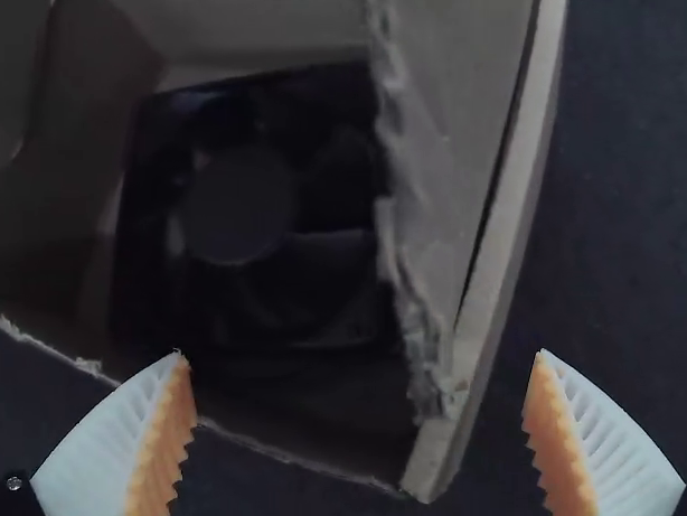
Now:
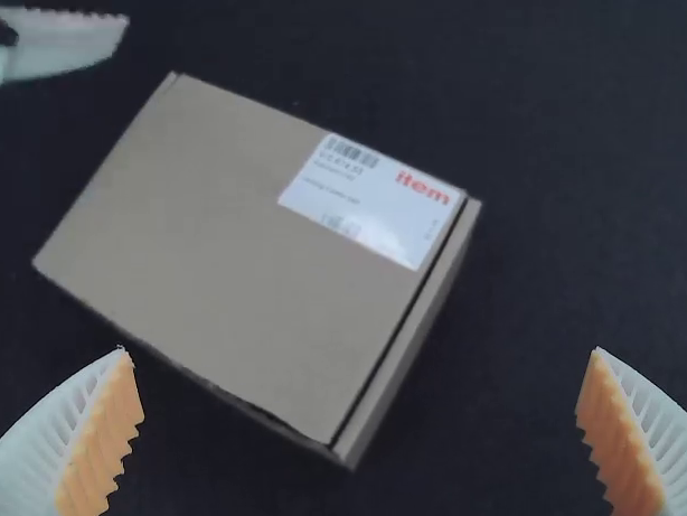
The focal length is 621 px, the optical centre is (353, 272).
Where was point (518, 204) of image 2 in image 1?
[604, 15]
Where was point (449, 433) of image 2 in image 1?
[602, 373]
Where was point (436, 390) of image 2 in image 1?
[569, 307]
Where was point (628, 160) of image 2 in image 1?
out of view
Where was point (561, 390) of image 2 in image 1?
out of view
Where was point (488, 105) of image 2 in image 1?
out of view
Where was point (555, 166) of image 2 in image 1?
out of view
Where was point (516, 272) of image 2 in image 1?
[634, 105]
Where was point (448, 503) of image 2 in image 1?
hidden
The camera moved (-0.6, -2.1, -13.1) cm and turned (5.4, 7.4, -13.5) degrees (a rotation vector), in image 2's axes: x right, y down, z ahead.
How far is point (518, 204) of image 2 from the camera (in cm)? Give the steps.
Match in image 1: (604, 15)
Lens distortion: too large to triangulate
Depth by eye ≈ 37.1 cm
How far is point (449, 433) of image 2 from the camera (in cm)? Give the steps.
Match in image 1: (602, 373)
Lens distortion: too large to triangulate
Depth by eye ≈ 32.3 cm
